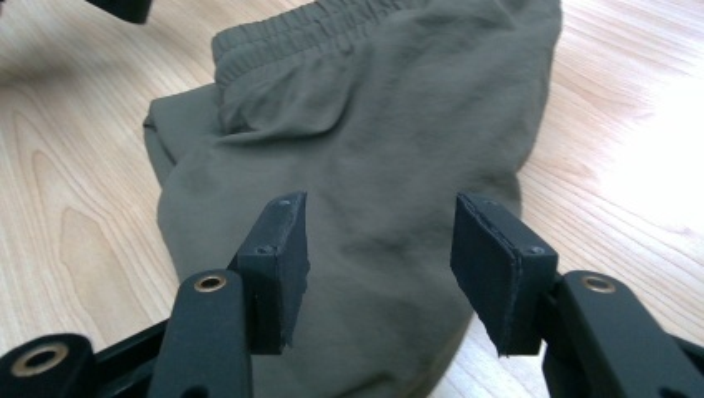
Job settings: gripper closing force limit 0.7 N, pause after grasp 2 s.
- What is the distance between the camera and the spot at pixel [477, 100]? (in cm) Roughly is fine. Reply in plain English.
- Estimated at 15 cm.
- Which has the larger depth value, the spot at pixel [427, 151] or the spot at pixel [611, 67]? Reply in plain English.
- It would be the spot at pixel [611, 67].
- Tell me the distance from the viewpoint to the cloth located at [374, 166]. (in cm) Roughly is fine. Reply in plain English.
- It's 15 cm away.
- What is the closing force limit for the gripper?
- 0.7 N
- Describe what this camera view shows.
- A dark grey-green garment lies bunched up on a light surface with a wood-grain pattern. Two black gripper fingers reach in from the bottom of the view, and bright light reflects off the surface on the right.
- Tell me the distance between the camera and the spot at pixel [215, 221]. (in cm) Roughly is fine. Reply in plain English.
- About 15 cm from the camera.
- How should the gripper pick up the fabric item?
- Pinch a raised fold and lift gently.
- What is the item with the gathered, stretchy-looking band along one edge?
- It looks like a piece of clothing with an elastic waistband, possibly shorts or trousers.
